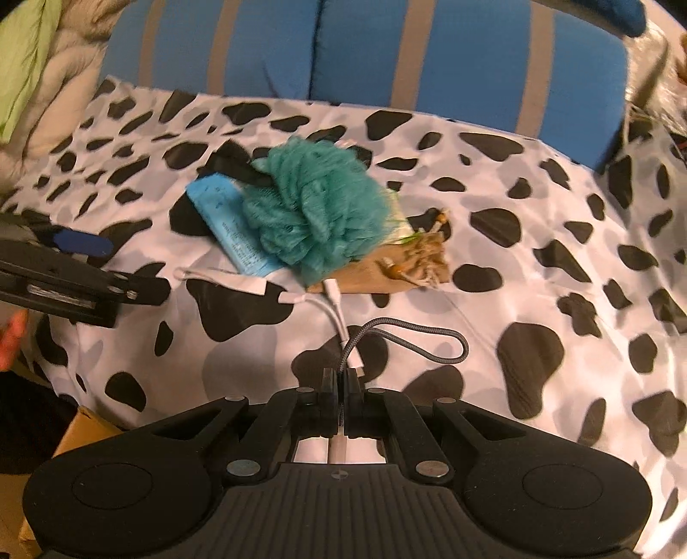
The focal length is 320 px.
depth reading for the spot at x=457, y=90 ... 42.8 centimeters
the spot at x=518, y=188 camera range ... 37.6 centimeters
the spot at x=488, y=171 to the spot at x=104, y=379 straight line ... 52.6 centimeters
